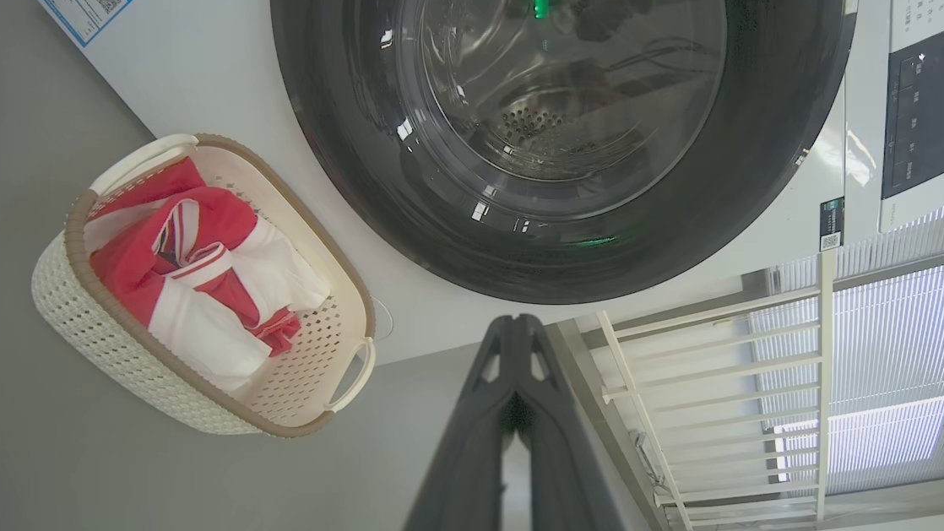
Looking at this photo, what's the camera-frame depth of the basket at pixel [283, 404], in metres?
0.475 m.
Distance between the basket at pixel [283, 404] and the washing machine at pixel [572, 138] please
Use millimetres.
449 mm.
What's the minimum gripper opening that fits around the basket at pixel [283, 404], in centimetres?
29.0 cm.
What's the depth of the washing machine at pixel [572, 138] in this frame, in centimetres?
44.8 cm.
